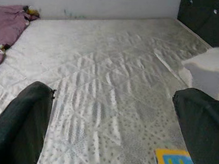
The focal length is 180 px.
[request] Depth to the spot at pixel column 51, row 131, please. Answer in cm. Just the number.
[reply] 53.4
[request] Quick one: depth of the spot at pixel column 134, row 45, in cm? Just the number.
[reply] 104.9
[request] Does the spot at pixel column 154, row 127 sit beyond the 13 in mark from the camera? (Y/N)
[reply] Y
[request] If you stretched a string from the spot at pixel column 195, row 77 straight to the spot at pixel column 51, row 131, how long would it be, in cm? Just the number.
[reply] 52.4
